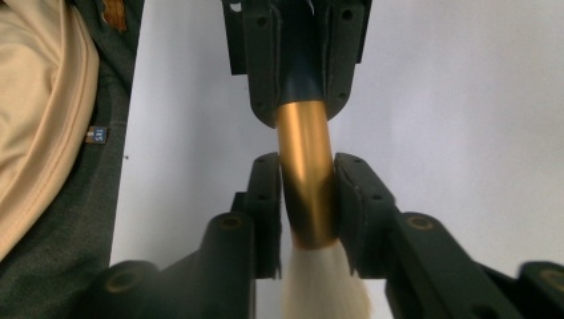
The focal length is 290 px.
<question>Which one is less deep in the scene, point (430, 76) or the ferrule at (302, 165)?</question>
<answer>The ferrule at (302, 165)</answer>
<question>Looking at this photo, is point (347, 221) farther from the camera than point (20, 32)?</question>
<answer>No</answer>
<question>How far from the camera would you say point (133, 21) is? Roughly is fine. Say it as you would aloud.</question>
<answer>Two hundred fifty-seven millimetres</answer>
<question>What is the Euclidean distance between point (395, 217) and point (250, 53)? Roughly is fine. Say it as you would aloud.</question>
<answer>Fifty-four millimetres</answer>
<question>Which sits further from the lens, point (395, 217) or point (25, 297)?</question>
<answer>Point (25, 297)</answer>
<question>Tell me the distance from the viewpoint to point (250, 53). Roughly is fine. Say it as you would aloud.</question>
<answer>Seventy-six millimetres</answer>
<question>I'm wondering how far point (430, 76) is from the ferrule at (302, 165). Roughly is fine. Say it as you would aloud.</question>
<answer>One hundred four millimetres</answer>
